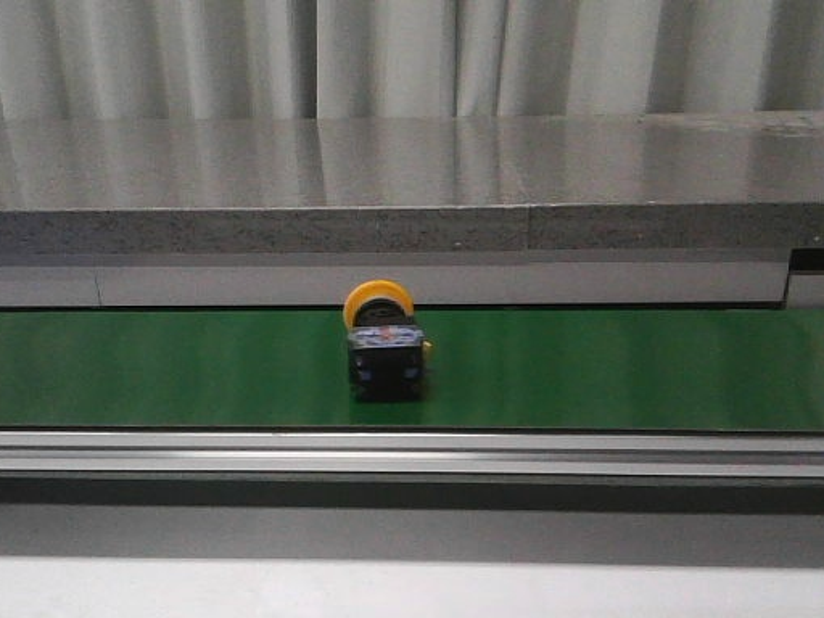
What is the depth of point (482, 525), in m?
0.402
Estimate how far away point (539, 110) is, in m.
1.226
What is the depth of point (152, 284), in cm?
69.7
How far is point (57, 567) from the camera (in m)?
0.377
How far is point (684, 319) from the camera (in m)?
0.466
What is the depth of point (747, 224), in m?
0.639
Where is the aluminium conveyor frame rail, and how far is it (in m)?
(42, 451), 0.374 m
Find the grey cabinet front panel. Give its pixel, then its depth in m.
(599, 284), 0.680 m
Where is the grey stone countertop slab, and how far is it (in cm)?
(221, 184), 128.8 cm
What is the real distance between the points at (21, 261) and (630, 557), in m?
0.580
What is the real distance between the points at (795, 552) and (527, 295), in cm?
35.6
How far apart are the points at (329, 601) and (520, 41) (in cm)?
104.4
